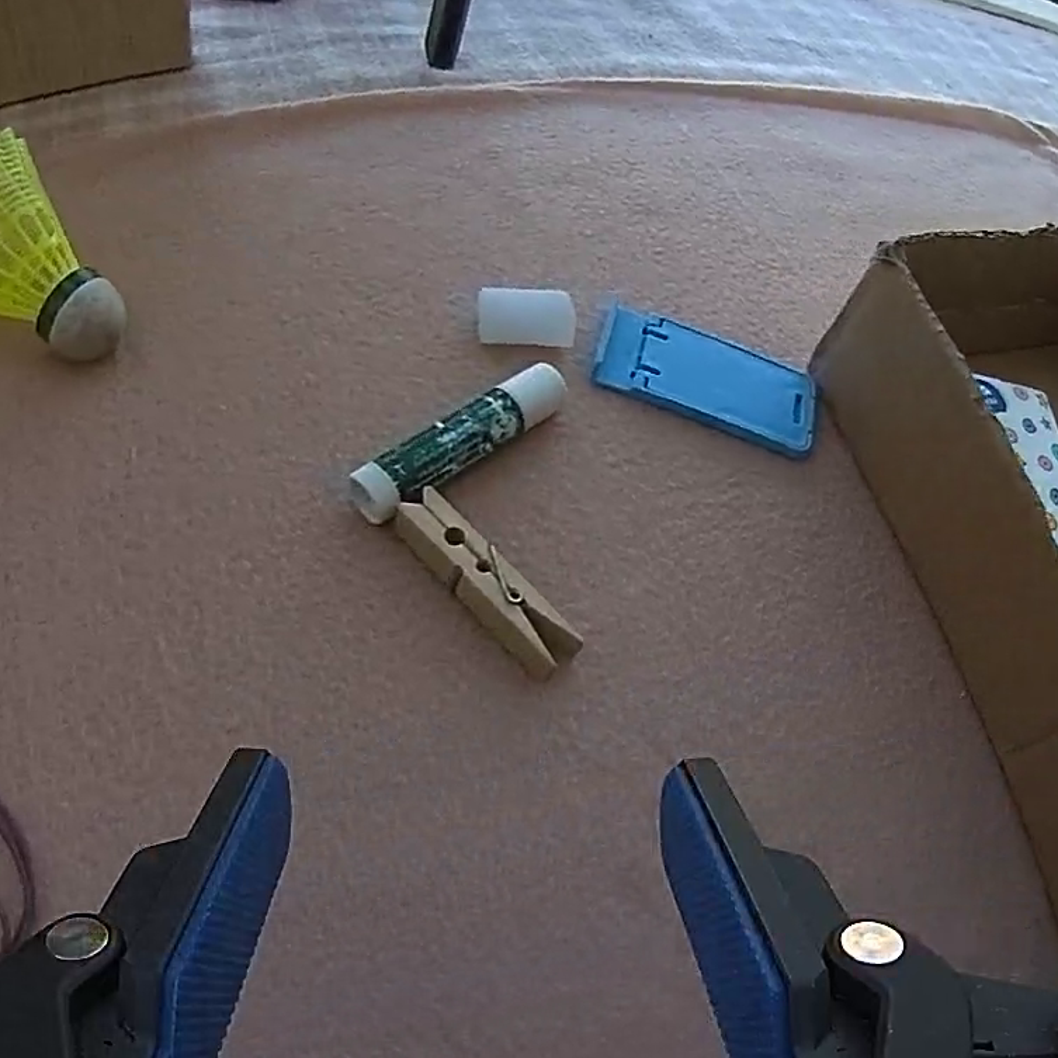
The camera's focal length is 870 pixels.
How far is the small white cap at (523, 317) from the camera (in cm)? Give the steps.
True size ~ 3.2 cm
Edge pixels: (476, 316), (576, 319)
Size in the image = sqrt((576 - 476)**2 + (319 - 316)**2) = 100 px
Depth = focal length * true size / size in the image = 870 * 3.2 / 100 = 27.8 cm
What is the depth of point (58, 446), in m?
0.23
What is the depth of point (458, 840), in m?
0.20
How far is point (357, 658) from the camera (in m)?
0.22
